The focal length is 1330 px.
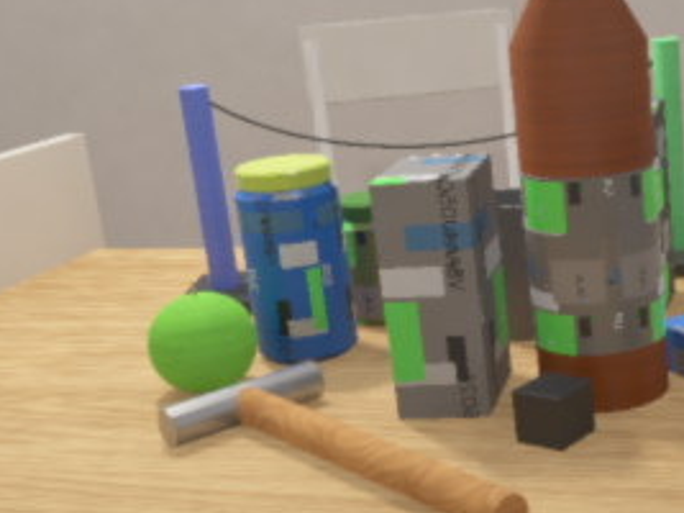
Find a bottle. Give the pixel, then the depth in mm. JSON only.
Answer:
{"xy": [590, 175], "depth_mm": 805}

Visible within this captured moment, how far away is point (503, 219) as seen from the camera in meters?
0.975

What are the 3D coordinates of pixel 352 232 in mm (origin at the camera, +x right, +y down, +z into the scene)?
(9, -19, 1074)

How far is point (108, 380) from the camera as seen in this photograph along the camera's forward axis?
3.443ft

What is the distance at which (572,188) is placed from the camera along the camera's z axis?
81.0 cm

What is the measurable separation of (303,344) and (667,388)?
0.286 m

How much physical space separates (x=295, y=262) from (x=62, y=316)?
1.081 feet

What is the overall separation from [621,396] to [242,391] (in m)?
0.251

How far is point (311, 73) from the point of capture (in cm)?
271.0

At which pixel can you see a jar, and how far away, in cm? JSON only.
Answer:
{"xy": [295, 257], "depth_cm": 99.8}

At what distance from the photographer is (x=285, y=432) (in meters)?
0.850

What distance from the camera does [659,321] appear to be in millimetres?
845

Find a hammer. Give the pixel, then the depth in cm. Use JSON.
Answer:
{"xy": [344, 447], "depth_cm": 79.6}

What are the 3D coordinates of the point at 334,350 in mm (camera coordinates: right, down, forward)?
(-5, 71, 1021)

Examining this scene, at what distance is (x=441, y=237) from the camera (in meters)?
0.841

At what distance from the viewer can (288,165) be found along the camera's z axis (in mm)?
1009
